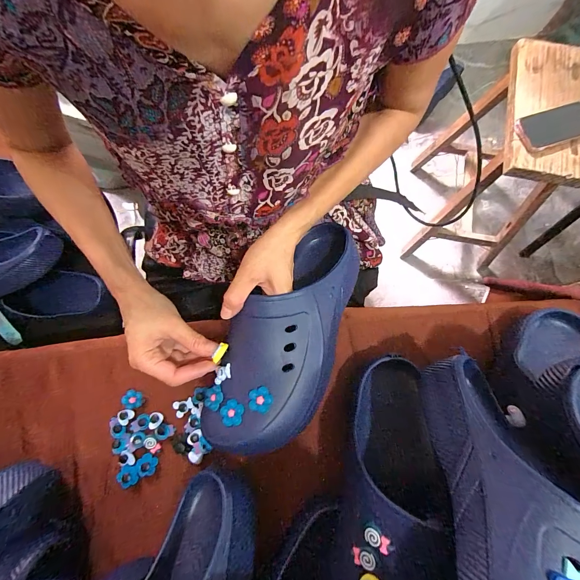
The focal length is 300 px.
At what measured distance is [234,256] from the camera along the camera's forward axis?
1.494ft

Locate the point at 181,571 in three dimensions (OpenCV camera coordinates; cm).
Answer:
(-11.0, 28.6, 30.4)

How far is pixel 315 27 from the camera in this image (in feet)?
0.594

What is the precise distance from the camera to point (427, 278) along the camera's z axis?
1.100 m

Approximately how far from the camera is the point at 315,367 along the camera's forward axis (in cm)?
31.4

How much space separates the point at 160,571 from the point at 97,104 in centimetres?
43.1

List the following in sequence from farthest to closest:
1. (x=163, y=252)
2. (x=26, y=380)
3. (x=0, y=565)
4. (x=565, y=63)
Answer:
(x=565, y=63)
(x=163, y=252)
(x=26, y=380)
(x=0, y=565)

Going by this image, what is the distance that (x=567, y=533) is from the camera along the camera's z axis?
18.6cm

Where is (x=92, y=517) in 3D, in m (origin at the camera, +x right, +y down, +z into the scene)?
(-0.239, 0.274, 0.361)

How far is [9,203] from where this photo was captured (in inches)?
23.23

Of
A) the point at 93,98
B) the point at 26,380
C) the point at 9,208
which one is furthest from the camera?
the point at 9,208

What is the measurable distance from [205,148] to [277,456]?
365 mm

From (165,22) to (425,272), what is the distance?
3.645ft

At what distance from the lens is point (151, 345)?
0.309 m

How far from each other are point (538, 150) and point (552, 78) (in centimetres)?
22.3

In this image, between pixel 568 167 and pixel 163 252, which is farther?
pixel 568 167

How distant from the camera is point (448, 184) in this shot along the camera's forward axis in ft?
3.947

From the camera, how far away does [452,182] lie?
1.187m

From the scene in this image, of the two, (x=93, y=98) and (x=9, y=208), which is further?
(x=9, y=208)

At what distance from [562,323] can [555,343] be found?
28mm

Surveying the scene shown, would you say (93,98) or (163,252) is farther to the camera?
(163,252)

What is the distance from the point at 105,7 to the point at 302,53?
11.4cm

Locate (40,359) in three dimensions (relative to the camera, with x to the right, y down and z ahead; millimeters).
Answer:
(-344, 96, 413)
